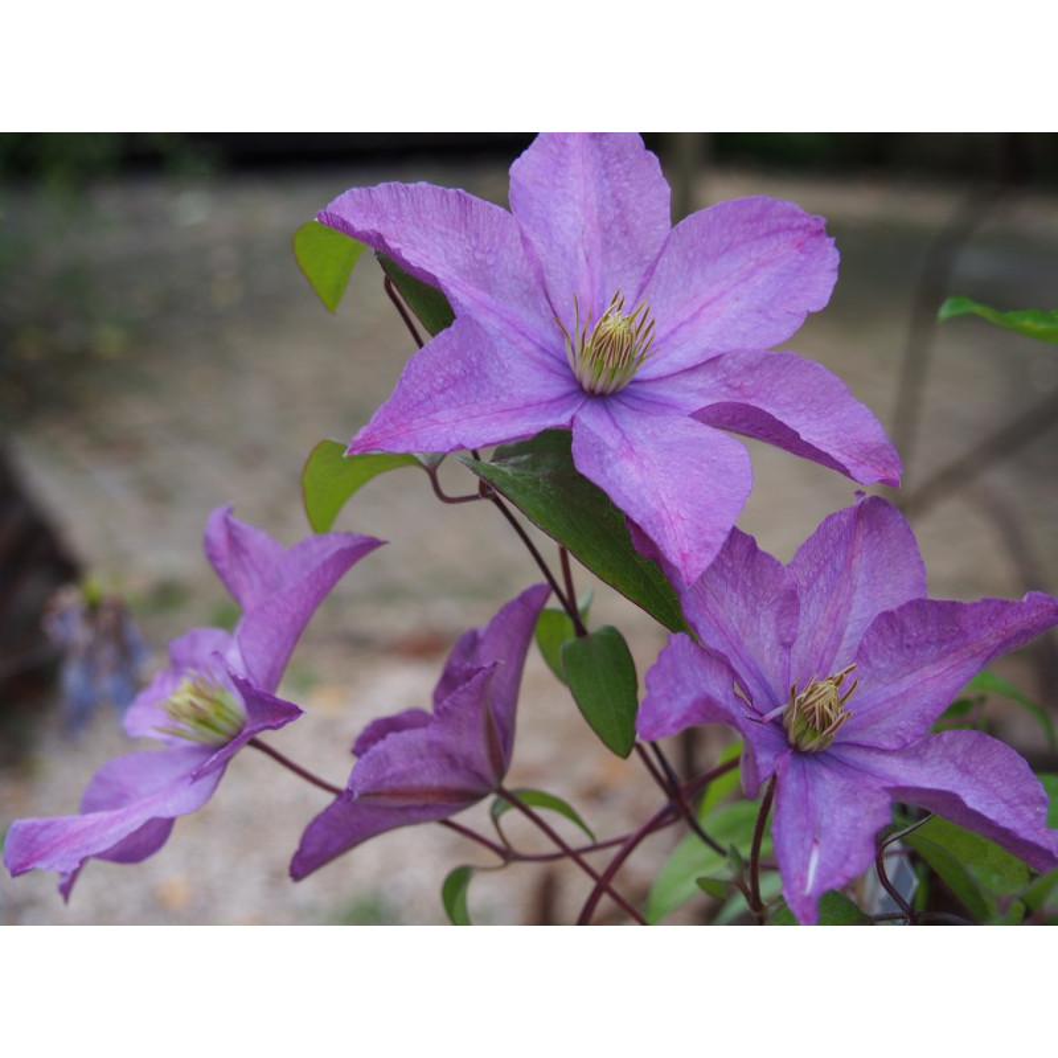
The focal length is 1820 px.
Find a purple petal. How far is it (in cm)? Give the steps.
Position in the image: (471, 396)
Edges: (352, 441), (571, 374)
Size in the image = √((571 − 352)² + (441 − 374)²) = 229 px
Real size ≈ 4.2 cm
Distance = focal length × real size ÷ size in the image = 1820 × 4.2 ÷ 229 = 33.4 cm
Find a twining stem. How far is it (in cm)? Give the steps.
Position in the image: (573, 854)
Edges: (497, 787), (644, 925)
Size in the image = √((644 − 497)² + (925 − 787)²) = 202 px
Real size ≈ 4.5 cm
Distance = focal length × real size ÷ size in the image = 1820 × 4.5 ÷ 202 = 40.5 cm
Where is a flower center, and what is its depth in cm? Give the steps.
Position in the image: (609, 345)
Edges: (578, 381), (646, 303)
Size in the image = √((646 − 578)² + (381 − 303)²) = 103 px
Real size ≈ 2.0 cm
Distance = focal length × real size ÷ size in the image = 1820 × 2.0 ÷ 103 = 35.3 cm
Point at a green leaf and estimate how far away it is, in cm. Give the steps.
Position in the image: (577, 517)
Edges: (503, 446), (685, 626)
Size in the image = √((685 − 503)² + (626 − 446)²) = 256 px
Real size ≈ 4.8 cm
Distance = focal length × real size ÷ size in the image = 1820 × 4.8 ÷ 256 = 34.1 cm
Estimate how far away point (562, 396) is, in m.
0.36
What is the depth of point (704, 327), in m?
0.37
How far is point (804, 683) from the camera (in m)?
0.36
